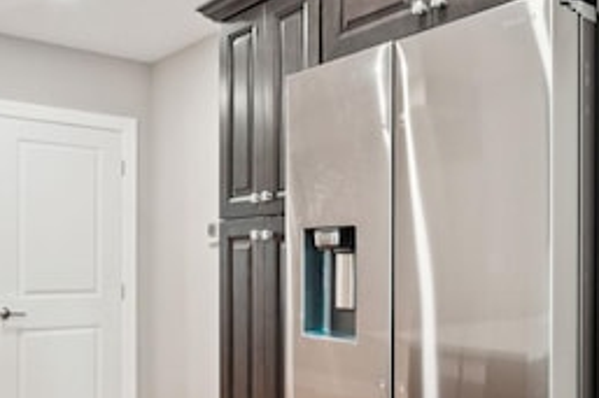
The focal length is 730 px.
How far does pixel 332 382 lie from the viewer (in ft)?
6.46

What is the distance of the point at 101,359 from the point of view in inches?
179

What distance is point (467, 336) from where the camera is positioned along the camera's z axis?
5.31ft

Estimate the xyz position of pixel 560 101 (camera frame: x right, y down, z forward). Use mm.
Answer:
(546, -199, 1530)

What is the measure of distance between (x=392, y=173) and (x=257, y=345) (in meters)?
1.05

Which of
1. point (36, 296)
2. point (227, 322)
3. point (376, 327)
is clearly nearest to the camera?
point (376, 327)

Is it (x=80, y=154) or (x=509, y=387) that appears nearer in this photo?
(x=509, y=387)

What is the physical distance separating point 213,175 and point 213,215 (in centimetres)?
22

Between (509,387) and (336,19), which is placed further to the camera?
(336,19)

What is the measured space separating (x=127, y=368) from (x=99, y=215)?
0.99 metres

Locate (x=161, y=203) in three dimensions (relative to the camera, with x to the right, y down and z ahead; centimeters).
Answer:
(-87, 5, 474)

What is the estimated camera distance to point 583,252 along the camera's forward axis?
1.54 metres

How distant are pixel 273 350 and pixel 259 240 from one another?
391 millimetres

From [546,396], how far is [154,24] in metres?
3.34

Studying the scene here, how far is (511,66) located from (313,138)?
0.69m

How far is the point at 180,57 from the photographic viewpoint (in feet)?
15.2

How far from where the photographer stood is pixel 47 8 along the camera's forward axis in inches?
158

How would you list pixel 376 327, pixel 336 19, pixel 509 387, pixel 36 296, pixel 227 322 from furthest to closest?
pixel 36 296, pixel 227 322, pixel 336 19, pixel 376 327, pixel 509 387

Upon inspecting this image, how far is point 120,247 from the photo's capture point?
15.3 feet

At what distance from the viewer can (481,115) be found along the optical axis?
165 centimetres

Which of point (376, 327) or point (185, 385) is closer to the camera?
point (376, 327)

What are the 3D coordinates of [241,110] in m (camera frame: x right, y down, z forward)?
(-0.21, -0.32, 2.79)

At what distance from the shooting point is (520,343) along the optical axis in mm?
1507
